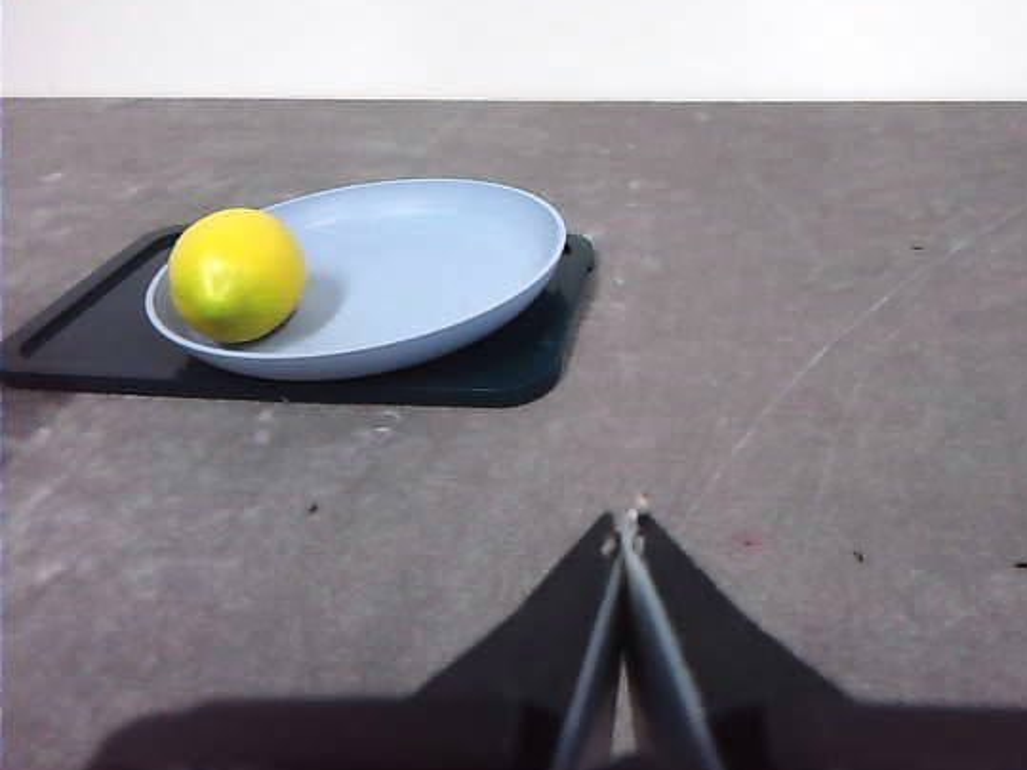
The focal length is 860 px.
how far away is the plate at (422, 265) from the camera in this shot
18.0 in
